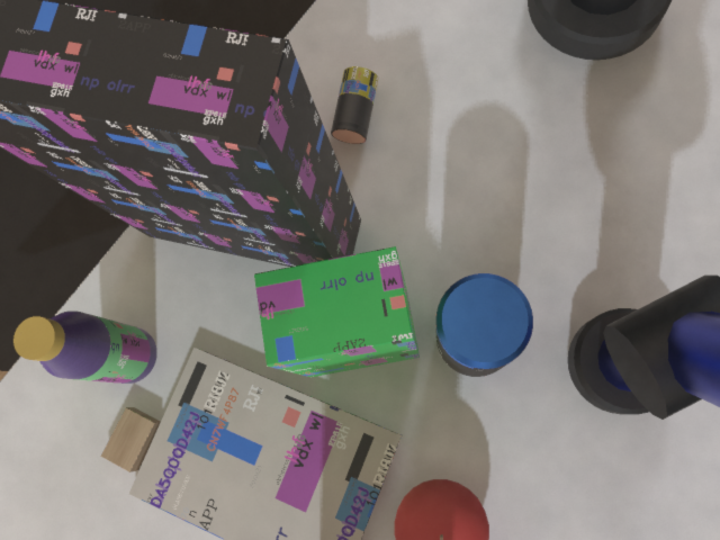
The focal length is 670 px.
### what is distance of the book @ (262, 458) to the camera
Around 22.1 inches

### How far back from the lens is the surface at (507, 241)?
Around 23.2 inches

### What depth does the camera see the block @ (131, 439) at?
Around 22.6 inches

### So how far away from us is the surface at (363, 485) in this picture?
Around 21.5 inches

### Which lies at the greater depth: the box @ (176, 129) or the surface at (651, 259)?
The surface at (651, 259)

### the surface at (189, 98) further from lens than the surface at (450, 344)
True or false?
False

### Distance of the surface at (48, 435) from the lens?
Around 23.6 inches

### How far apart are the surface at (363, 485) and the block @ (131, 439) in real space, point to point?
Around 8.0 inches

